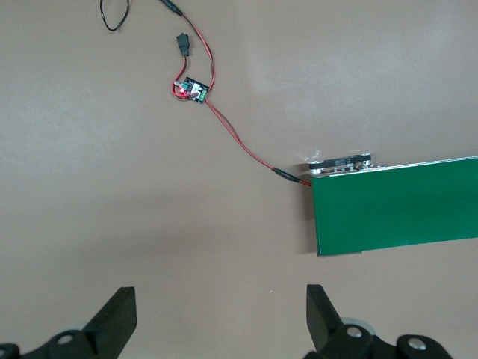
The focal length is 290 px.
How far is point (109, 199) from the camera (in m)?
0.603
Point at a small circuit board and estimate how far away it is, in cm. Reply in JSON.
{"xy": [195, 89], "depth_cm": 55.4}
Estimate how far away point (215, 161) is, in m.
0.586
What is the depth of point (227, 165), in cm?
58.7
